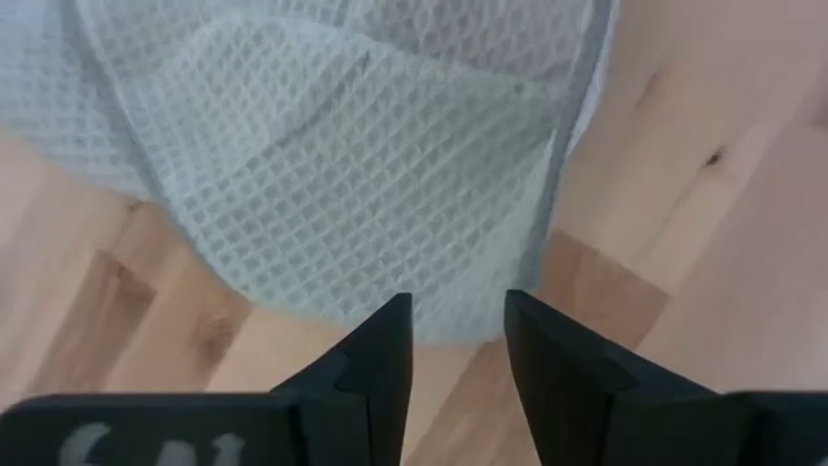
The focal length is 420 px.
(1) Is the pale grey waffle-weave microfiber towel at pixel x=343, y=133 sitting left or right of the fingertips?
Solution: Left.
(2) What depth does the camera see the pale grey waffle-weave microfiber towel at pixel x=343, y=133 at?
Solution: 16.5 cm.
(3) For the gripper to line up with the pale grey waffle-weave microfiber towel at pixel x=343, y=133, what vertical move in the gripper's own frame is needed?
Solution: 3.7 cm up.
